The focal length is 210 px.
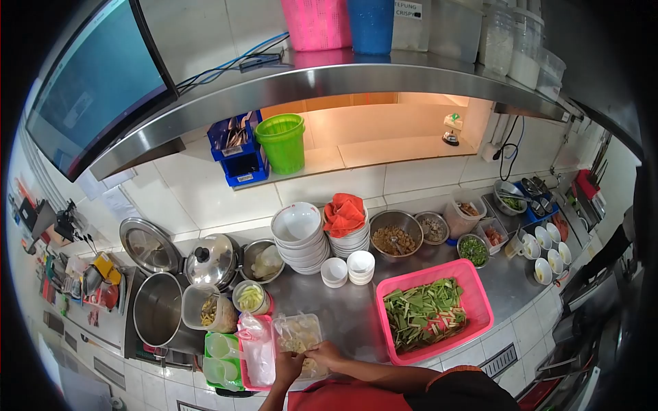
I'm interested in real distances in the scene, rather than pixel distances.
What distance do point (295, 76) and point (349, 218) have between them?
49.7 cm

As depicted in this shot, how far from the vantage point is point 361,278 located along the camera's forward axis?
28.06 inches

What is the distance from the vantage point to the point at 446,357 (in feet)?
3.870

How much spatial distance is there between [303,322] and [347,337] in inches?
6.84

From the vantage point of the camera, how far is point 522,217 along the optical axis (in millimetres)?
768

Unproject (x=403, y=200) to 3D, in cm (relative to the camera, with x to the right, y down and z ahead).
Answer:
(30.4, -5.6, 83.3)

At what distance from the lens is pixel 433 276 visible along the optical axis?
0.700 m

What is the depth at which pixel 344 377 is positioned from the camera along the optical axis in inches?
19.48

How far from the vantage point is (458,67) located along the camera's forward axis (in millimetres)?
329

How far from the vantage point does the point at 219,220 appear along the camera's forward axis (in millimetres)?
819

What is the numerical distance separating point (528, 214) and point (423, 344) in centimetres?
86.0

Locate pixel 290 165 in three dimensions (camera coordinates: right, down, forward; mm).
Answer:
(-127, -156, 666)

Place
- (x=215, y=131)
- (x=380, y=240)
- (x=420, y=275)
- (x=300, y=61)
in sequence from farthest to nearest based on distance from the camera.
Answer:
(x=380, y=240)
(x=420, y=275)
(x=215, y=131)
(x=300, y=61)

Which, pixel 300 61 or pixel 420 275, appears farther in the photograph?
pixel 420 275

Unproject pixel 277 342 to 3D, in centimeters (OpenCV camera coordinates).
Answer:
(-18.0, 44.6, 61.6)

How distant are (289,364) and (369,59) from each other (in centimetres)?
67.8

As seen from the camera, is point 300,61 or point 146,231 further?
point 146,231

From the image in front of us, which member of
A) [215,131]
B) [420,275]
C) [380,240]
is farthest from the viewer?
[380,240]

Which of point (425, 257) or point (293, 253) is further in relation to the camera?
point (425, 257)

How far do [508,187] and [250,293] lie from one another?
1331 mm

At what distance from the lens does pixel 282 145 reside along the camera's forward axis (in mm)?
595

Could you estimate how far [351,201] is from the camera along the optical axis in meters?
0.732

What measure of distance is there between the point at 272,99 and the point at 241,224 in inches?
19.93
